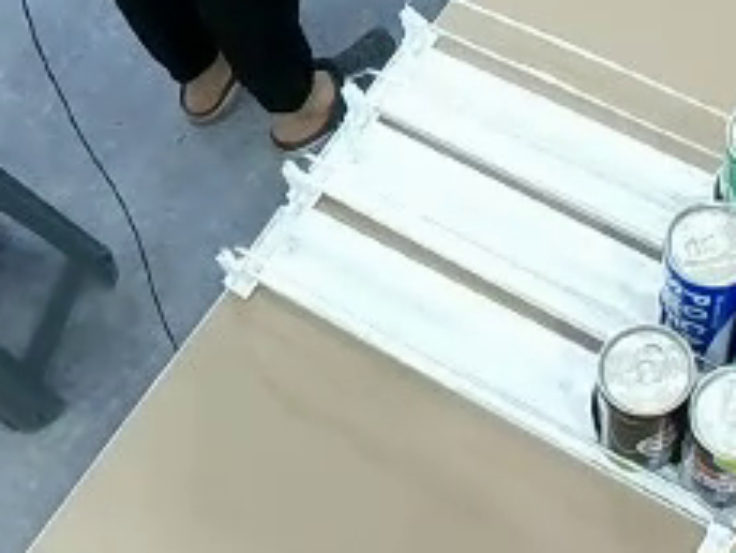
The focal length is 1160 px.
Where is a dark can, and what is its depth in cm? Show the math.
Pixel: (644, 361)
Edge pixels: (597, 385), (685, 403)
Span in pixels = √((685 - 597)² + (403 - 385)²) = 90 px
True span ≈ 4.7 cm
Depth = focal length · true span / span in pixels = 1160 · 4.7 / 90 = 60.6 cm
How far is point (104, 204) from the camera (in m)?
1.929
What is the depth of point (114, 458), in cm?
75.3
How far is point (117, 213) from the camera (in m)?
1.913
